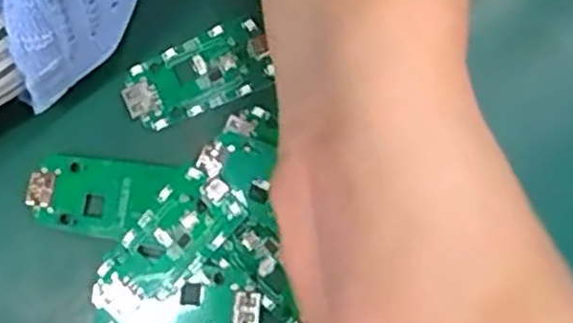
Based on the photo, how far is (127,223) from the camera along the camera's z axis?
287mm

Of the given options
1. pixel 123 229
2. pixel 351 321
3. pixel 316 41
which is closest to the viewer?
pixel 351 321

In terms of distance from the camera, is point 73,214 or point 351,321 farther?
point 73,214

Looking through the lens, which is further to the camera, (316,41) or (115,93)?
(115,93)

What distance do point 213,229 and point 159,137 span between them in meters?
0.044

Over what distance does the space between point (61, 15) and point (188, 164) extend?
0.307ft

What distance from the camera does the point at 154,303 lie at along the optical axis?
285 millimetres

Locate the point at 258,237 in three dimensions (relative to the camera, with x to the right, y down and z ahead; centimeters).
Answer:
(-1.2, 3.0, 29.5)

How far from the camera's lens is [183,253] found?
0.939 ft

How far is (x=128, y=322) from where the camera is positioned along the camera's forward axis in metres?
0.282

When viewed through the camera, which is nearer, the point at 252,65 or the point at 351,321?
the point at 351,321

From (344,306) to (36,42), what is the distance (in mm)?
126

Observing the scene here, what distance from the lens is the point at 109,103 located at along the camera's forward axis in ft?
0.983

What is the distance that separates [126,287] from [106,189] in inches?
1.53

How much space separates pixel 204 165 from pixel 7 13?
108 mm

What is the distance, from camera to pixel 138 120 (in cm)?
29.7

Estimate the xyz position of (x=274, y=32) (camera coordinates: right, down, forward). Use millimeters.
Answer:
(-4, -36, 206)

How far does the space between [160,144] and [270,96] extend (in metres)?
0.049

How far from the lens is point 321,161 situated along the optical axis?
0.155m

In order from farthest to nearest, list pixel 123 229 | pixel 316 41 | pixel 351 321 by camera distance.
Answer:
pixel 123 229 > pixel 316 41 > pixel 351 321

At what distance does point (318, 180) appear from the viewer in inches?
6.13

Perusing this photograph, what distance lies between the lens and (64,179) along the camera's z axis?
28.9 cm

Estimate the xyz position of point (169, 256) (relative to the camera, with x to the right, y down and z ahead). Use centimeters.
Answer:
(-4.6, 3.7, 28.6)
